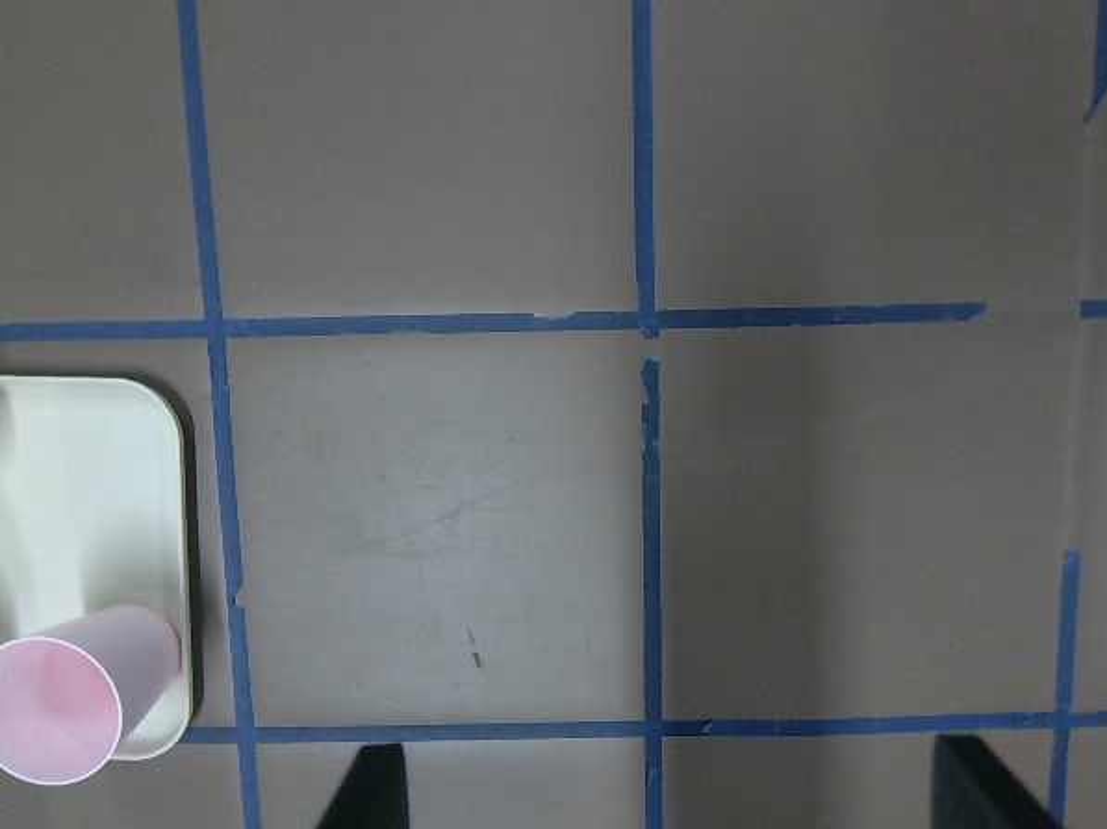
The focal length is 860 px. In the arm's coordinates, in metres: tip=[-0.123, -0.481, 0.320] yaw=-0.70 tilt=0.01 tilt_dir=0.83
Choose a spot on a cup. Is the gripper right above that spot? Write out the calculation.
Cup: at (80, 681)
Where the gripper would land: (624, 491)
Error right in the image: about -0.306 m
Error up in the image: about -0.098 m
Image right, in the arm's axes = (cos(yaw), sin(yaw)) = (cos(-0.70), sin(-0.70)) = (0.765, -0.644)
Image up, in the arm's axes = (-sin(yaw), cos(yaw)) = (0.644, 0.765)
Move = error right * image right + error up * image up = -0.306 * (0.765, -0.644) + (-0.098) * (0.644, 0.765) = (-0.297, 0.122) m
New position = tip + move = (-0.123, -0.481) + (-0.297, 0.122) = (-0.420, -0.359) m
Distance to move = sqrt((-0.297)^2 + 0.122^2) = 0.321 m
Lined up (within 0.02 m)? 0.321 >= 0.02, so no
